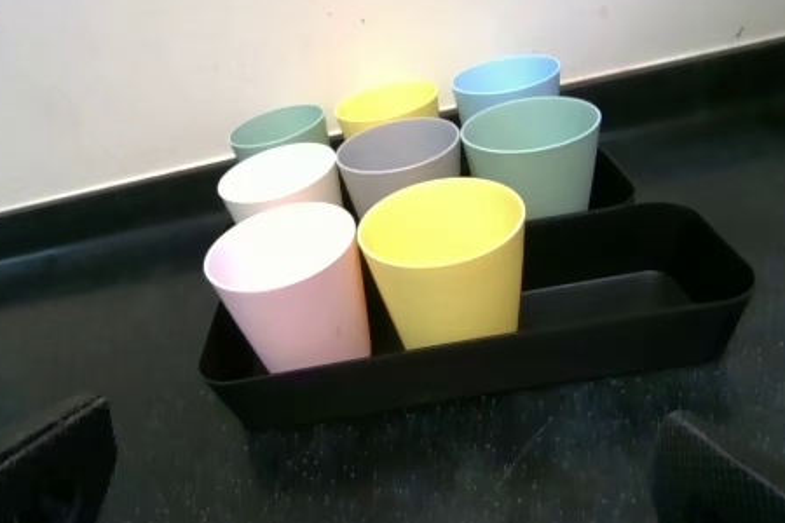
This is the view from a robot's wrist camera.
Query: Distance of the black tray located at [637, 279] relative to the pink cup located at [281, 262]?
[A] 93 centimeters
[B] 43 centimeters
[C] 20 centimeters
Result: C
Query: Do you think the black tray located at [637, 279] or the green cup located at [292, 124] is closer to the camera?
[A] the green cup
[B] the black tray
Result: B
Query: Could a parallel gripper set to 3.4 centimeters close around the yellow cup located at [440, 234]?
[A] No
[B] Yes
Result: A
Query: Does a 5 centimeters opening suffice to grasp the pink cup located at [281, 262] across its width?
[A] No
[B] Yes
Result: A
